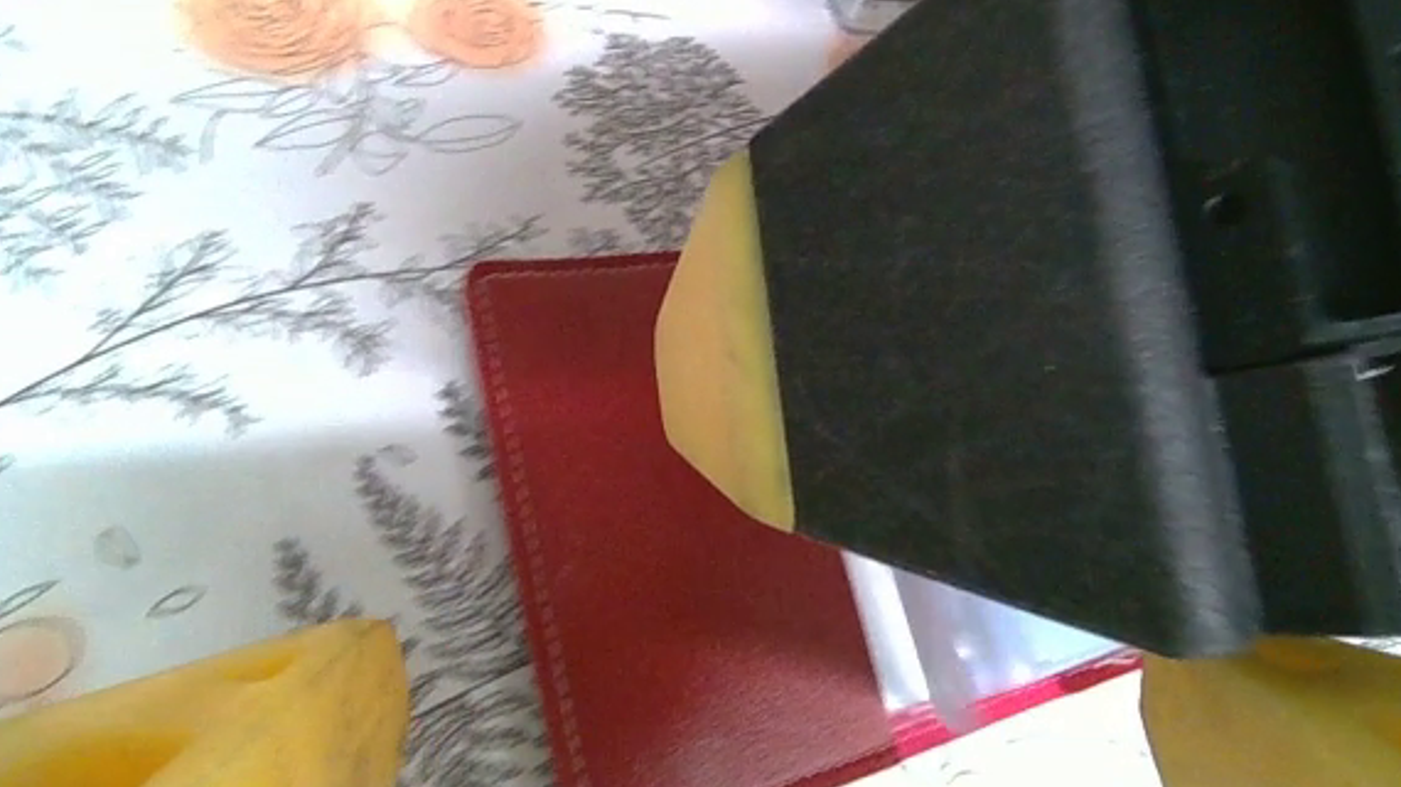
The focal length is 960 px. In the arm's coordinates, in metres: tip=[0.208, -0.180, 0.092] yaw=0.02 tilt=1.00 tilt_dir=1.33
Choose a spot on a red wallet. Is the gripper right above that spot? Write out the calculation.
Red wallet: at (709, 687)
Going straight down, the gripper lands at: (601, 727)
Gap right in the picture ≈ 0.019 m
Gap up in the picture ≈ 0.008 m
Picture right, in the arm's axes = (cos(yaw), sin(yaw)) = (cos(0.02), sin(0.02)) = (1.000, 0.020)
Picture up, in the arm's axes = (-sin(yaw), cos(yaw)) = (-0.020, 1.000)
Move = gap right × picture right + gap up × picture up = 0.019 × (1.000, 0.020) + 0.008 × (-0.020, 1.000) = (0.019, 0.008) m
Goal = tip + move = (0.208, -0.180) + (0.019, 0.008) = (0.227, -0.172) m
Length of the move = √(0.019² + 0.008²) = 0.021 m
Lined up (within 0.02 m)? 0.021 ≥ 0.02, so no
